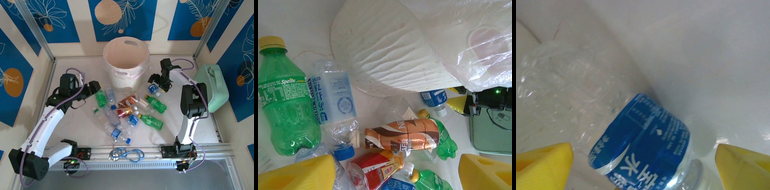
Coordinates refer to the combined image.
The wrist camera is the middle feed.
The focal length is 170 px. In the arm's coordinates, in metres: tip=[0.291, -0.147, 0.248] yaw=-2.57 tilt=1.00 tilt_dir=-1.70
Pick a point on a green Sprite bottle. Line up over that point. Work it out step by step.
Green Sprite bottle: pixel (284, 112)
Where the gripper would land: (296, 152)
Error right in the picture ≈ -0.022 m
Error up in the picture ≈ 0.049 m
Picture right, in the arm's axes = (cos(yaw), sin(yaw)) = (cos(-2.57), sin(-2.57)) = (-0.841, -0.541)
Picture up, in the arm's axes = (-sin(yaw), cos(yaw)) = (0.541, -0.841)
Move = error right * picture right + error up * picture up = -0.022 * (-0.841, -0.541) + 0.049 * (0.541, -0.841) = (0.045, -0.029) m
Goal = tip + move = (0.291, -0.147) + (0.045, -0.029) = (0.336, -0.176) m
Distance to move = sqrt(0.045^2 + (-0.029)^2) = 0.054 m
Lined up to begin with (within 0.02 m)? 0.054 >= 0.02, so no
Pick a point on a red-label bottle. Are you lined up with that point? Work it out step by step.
Red-label bottle: pixel (376, 170)
Where the gripper would land: (296, 152)
Error right in the picture ≈ 0.124 m
Error up in the picture ≈ -0.035 m
Picture right, in the arm's axes = (cos(yaw), sin(yaw)) = (cos(-2.57), sin(-2.57)) = (-0.841, -0.541)
Picture up, in the arm's axes = (-sin(yaw), cos(yaw)) = (0.541, -0.841)
Move = error right * picture right + error up * picture up = 0.124 * (-0.841, -0.541) + (-0.035) * (0.541, -0.841) = (-0.123, -0.038) m
Goal = tip + move = (0.291, -0.147) + (-0.123, -0.038) = (0.168, -0.185) m
Distance to move = sqrt((-0.123)^2 + (-0.038)^2) = 0.129 m
Lined up (within 0.02 m)? 0.129 >= 0.02, so no
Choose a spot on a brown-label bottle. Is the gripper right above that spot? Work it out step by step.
Brown-label bottle: pixel (404, 136)
Where the gripper would land: (296, 152)
Error right in the picture ≈ 0.160 m
Error up in the picture ≈ 0.022 m
Picture right, in the arm's axes = (cos(yaw), sin(yaw)) = (cos(-2.57), sin(-2.57)) = (-0.841, -0.541)
Picture up, in the arm's axes = (-sin(yaw), cos(yaw)) = (0.541, -0.841)
Move = error right * picture right + error up * picture up = 0.160 * (-0.841, -0.541) + 0.022 * (0.541, -0.841) = (-0.123, -0.105) m
Goal = tip + move = (0.291, -0.147) + (-0.123, -0.105) = (0.168, -0.252) m
Distance to move = sqrt((-0.123)^2 + (-0.105)^2) = 0.162 m
Lined up (within 0.02 m)? 0.162 >= 0.02, so no
